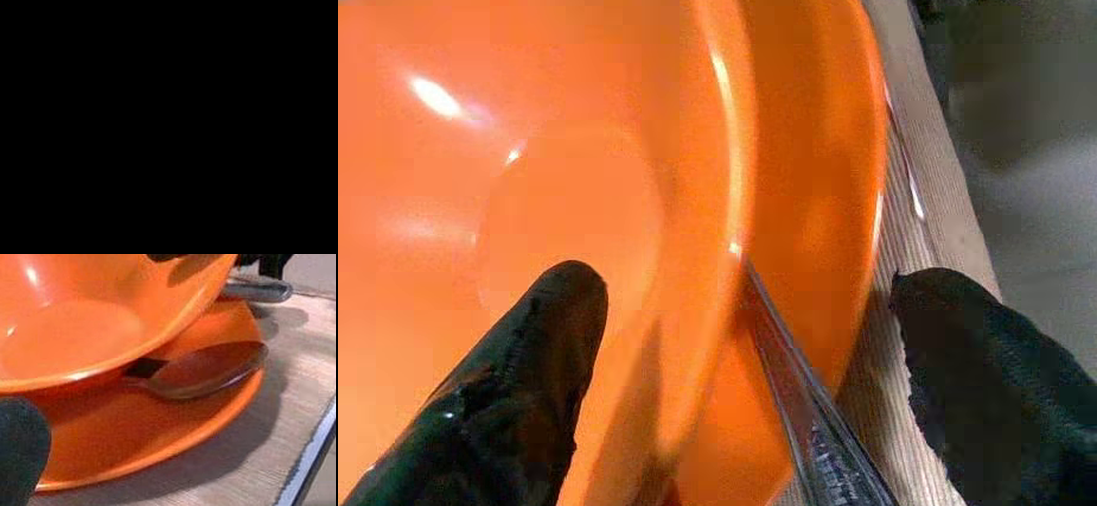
The surface at x=1, y=486 is how far from the spoon at x=196, y=368? No need to be exact. roughly 21 cm
How far into the scene is the spoon at x=196, y=368, counting from the camera? No need to be exact. roughly 28 cm
Estimate the distance that separates the surface at x=79, y=312 and the surface at x=234, y=384. No need to be exact. roughly 13 cm
The surface at x=165, y=398 and the surface at x=72, y=282: distance? No need to be exact. roughly 13 cm
